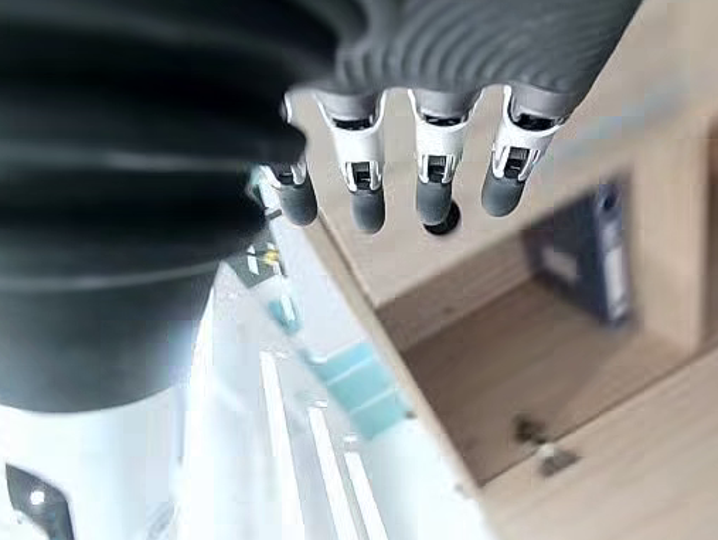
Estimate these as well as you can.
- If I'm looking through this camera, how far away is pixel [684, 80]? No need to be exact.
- Looks like 42 centimeters.
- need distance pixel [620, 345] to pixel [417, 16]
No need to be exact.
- Approximately 74 centimeters.
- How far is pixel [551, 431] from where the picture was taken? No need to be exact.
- It's about 61 centimeters away.
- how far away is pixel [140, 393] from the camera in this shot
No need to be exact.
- Approximately 8 centimeters.
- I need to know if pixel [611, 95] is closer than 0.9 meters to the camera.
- Yes
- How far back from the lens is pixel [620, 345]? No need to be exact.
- Looks like 68 centimeters.
